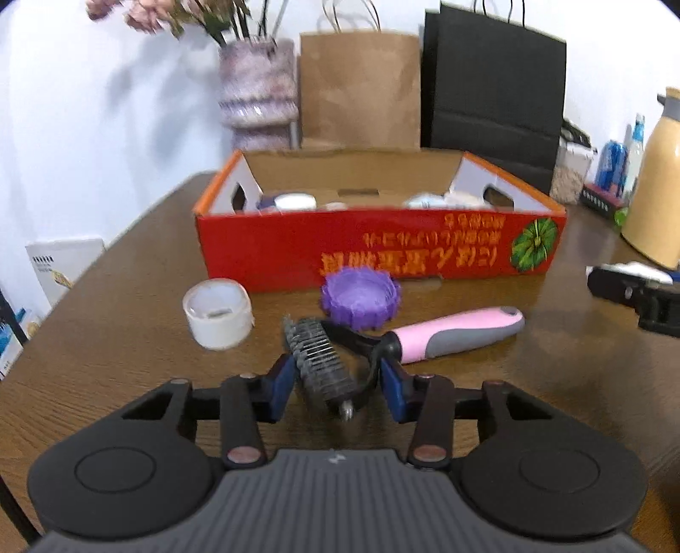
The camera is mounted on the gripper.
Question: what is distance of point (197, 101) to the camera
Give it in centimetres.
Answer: 51.0

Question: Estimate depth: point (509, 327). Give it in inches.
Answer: 7.5

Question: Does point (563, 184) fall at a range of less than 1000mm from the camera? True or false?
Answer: True

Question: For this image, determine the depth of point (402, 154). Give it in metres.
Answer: 0.414

